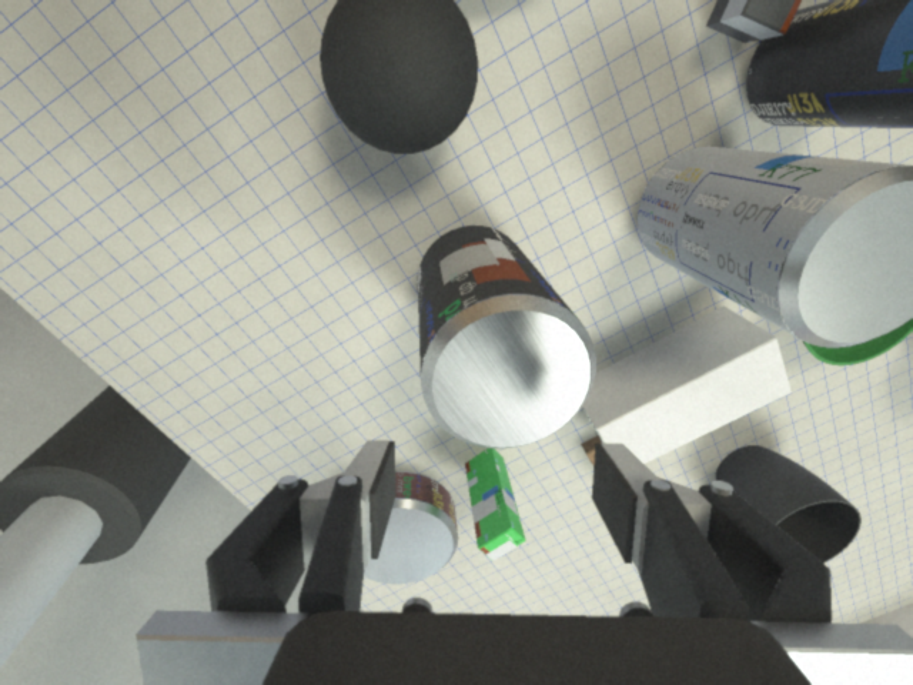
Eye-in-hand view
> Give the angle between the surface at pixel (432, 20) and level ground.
Around 35 deg
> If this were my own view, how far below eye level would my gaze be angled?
Around 63 deg
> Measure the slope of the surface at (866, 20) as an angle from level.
Around 90 deg
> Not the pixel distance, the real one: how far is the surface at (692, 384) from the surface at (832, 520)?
Around 17.8 centimetres
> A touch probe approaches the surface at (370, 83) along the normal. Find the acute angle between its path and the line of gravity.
Around 23 deg
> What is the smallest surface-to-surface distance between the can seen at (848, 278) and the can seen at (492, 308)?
Around 6.8 centimetres
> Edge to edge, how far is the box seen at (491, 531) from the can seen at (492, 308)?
Around 9.5 centimetres
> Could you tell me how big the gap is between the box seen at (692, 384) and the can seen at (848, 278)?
Around 4.1 centimetres
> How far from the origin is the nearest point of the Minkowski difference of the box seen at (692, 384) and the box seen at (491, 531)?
Around 6.9 centimetres
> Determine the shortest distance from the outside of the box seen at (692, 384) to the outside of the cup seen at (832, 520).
Around 7.5 centimetres
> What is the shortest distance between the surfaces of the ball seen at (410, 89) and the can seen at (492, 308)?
Around 4.5 centimetres
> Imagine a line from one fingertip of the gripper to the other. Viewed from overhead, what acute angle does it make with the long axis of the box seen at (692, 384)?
Around 31 deg
